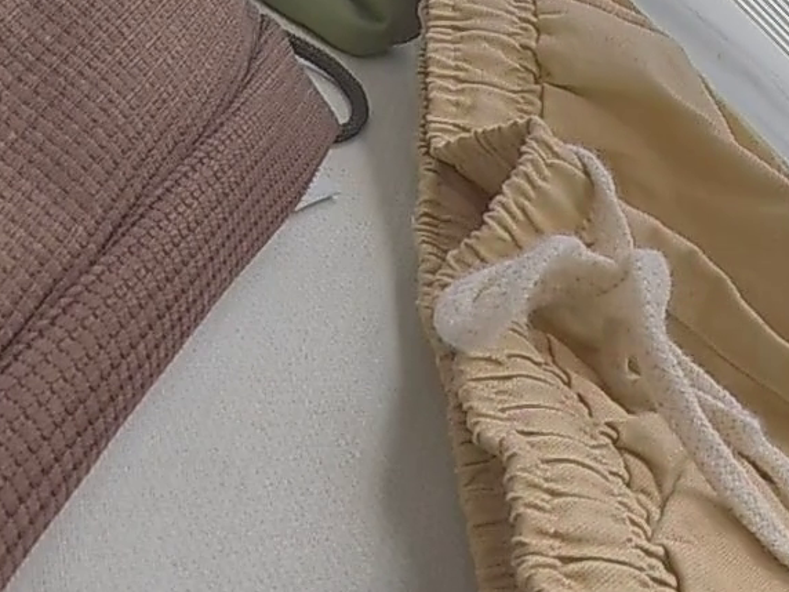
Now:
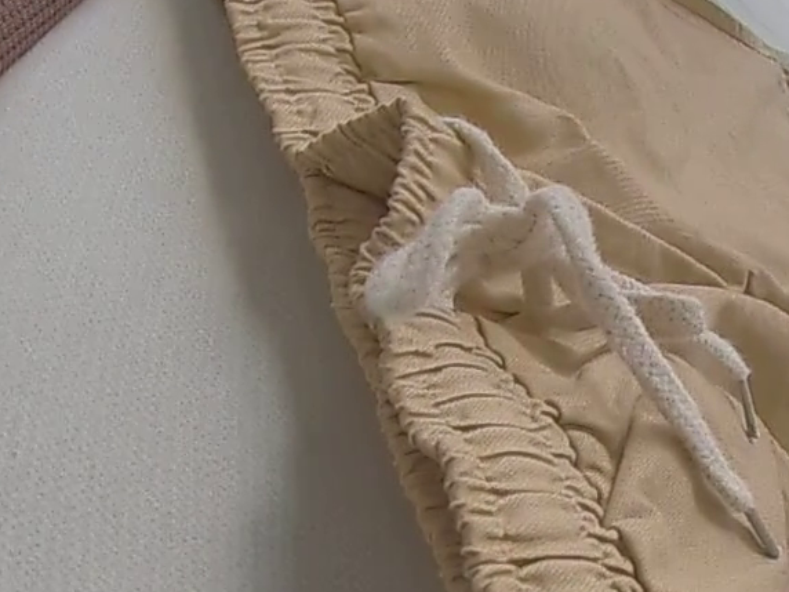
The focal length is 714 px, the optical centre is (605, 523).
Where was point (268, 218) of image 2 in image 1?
out of view
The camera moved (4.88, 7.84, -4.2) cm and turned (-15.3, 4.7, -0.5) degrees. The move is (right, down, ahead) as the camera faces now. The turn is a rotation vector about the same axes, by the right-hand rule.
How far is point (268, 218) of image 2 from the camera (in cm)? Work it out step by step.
Same point in image 1: out of view, so can't triangulate
Estimated depth ≈ 15.7 cm
